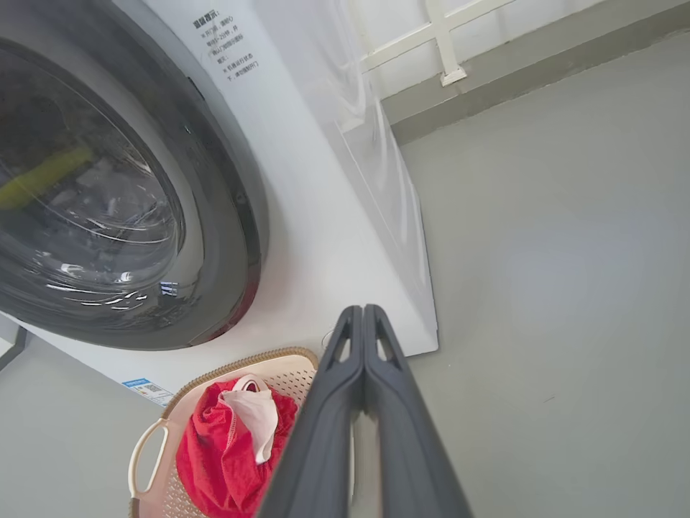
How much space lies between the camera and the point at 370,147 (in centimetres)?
44.7

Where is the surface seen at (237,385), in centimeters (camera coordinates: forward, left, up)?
(49.1, 15.1, -17.8)

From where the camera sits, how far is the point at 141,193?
0.416 m

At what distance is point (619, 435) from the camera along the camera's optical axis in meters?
0.344

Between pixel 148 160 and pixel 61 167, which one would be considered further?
pixel 61 167

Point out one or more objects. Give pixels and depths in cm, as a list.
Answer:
- white railing [439, 36]: 93.5 cm

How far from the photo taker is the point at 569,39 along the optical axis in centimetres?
88.9

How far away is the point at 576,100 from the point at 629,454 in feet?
2.682

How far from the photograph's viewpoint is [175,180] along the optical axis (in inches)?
11.91

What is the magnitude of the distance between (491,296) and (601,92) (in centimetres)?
64.8

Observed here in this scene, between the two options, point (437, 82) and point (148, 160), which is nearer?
point (148, 160)

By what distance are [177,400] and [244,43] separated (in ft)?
1.624

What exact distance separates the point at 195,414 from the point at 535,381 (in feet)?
1.462

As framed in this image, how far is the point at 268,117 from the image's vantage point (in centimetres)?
28.9

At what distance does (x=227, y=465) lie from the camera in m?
0.411

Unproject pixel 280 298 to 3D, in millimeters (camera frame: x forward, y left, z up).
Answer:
(437, 80, -50)

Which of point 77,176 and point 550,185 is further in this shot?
point 550,185

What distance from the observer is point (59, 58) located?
0.809 ft
